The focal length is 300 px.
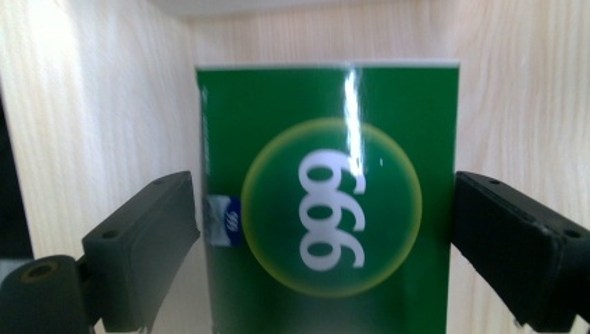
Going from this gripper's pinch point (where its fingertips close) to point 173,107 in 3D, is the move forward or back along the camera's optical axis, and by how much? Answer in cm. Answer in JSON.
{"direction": "forward", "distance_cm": 4.9}

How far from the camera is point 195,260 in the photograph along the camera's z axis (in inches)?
6.88

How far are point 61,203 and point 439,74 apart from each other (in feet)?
0.654

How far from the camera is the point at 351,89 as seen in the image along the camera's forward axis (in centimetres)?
8.5

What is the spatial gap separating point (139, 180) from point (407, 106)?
0.479 feet

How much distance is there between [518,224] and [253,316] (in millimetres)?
77

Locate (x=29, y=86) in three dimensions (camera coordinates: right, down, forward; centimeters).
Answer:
(-14.2, -4.3, 16.2)

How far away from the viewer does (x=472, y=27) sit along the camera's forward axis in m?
0.152

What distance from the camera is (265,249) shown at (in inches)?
3.63

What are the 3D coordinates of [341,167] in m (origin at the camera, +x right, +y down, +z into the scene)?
(0.014, 0.000, 0.088)

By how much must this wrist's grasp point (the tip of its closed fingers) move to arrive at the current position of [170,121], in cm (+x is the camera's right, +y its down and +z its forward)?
(-7.6, -3.1, 5.0)

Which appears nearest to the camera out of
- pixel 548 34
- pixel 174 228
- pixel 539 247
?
pixel 539 247

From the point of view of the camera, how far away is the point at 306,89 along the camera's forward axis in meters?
0.085

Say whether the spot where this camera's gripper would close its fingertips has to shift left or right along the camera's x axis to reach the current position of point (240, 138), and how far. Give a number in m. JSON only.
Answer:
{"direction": "left", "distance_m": 0.025}

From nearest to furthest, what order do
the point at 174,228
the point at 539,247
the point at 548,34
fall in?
the point at 539,247 < the point at 174,228 < the point at 548,34

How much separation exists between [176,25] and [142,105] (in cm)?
4.5

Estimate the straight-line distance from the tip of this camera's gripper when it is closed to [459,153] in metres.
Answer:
0.095

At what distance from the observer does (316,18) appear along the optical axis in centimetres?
15.4

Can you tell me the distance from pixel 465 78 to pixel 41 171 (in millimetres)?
236

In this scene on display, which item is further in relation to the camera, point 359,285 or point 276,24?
point 276,24

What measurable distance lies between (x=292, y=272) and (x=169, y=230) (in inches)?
1.52

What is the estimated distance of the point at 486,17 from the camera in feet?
0.496

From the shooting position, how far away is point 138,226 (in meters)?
0.067

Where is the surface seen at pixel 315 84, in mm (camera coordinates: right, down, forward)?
(6, -23, 85)

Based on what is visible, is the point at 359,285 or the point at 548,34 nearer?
the point at 359,285

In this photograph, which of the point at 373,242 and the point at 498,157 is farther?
the point at 498,157

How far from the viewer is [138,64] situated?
15.9cm
